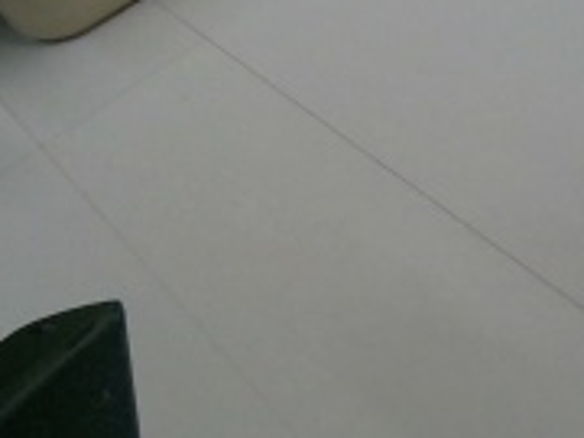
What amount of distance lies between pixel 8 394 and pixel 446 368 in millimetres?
162

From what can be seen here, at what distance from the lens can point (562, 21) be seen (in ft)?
0.98

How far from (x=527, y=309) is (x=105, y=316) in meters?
0.16

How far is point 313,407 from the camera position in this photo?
0.720 feet

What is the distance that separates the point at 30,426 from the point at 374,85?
25.3cm

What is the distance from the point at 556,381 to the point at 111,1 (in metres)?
0.30

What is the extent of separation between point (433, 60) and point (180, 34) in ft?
0.44

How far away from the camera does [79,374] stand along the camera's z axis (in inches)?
3.25

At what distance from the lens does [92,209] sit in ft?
1.01

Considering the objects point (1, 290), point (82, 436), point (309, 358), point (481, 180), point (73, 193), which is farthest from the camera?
point (73, 193)

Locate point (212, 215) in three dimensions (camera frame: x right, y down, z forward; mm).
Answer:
(-29, -1, 286)

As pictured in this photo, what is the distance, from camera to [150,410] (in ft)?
0.78

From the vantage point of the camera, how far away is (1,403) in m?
0.07

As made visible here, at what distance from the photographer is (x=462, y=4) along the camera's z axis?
0.33m

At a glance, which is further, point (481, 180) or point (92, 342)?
point (481, 180)

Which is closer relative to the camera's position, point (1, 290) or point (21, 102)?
point (1, 290)

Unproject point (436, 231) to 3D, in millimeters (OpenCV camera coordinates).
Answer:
(52, 5, 248)

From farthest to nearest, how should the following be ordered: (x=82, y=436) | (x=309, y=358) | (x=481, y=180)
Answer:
(x=481, y=180) → (x=309, y=358) → (x=82, y=436)

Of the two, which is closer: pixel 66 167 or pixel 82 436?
pixel 82 436

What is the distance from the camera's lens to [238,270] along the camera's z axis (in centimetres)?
26.4

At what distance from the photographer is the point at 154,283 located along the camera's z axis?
0.27 m

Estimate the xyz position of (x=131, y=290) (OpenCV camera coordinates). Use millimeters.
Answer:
(-58, 27, 274)
